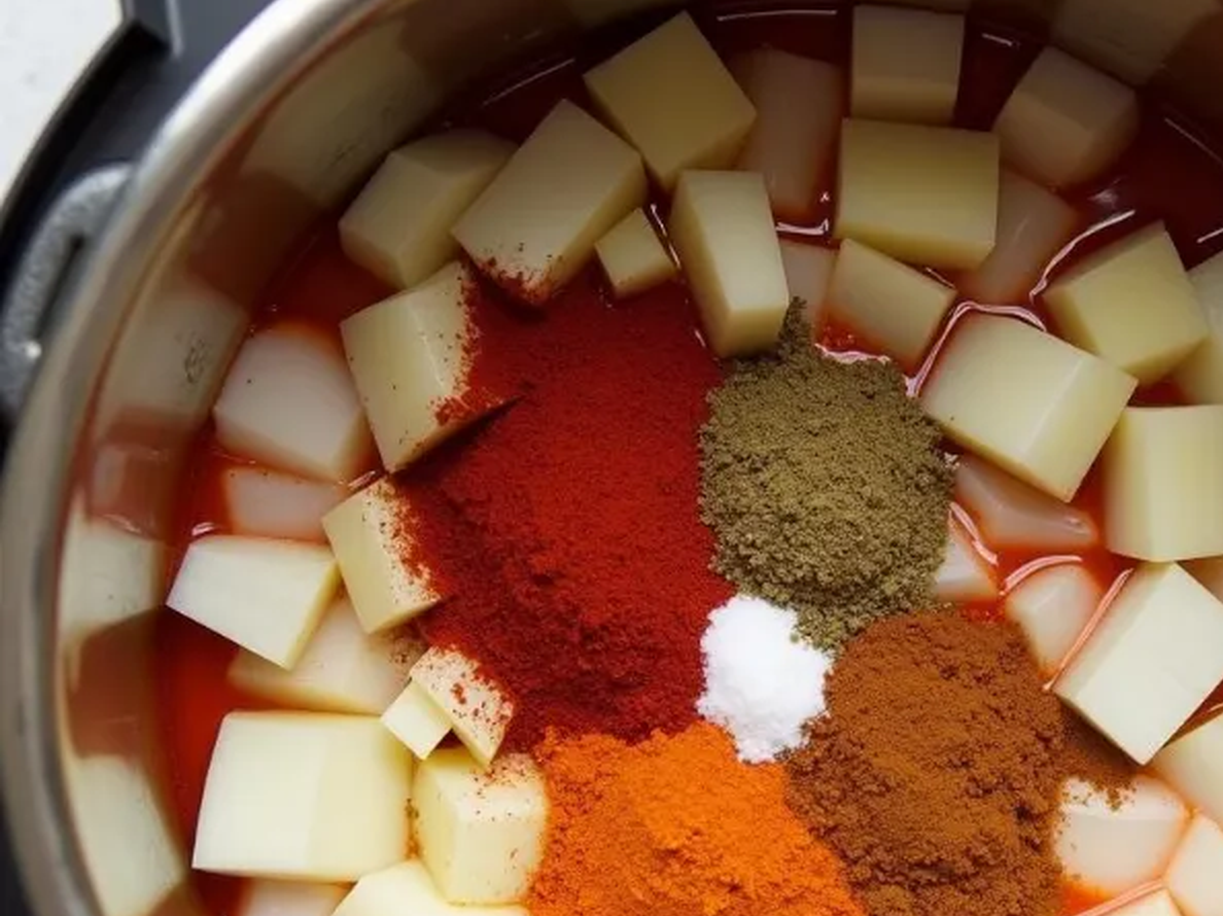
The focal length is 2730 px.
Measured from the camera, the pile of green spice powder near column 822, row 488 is 39 cm away.
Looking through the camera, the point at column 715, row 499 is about 39 cm away.
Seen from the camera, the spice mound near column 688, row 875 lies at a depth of 39 cm.
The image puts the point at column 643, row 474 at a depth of 39 cm.
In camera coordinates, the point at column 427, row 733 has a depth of 39 cm.
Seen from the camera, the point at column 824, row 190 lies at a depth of 41 cm.
